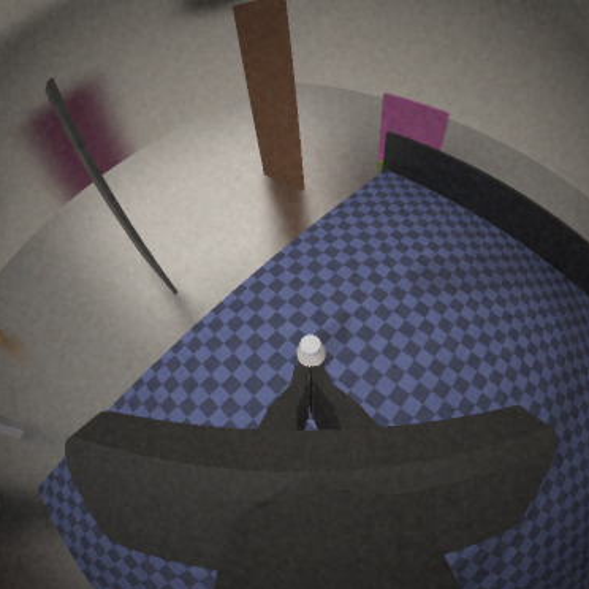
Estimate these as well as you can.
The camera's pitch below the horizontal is 56 degrees.
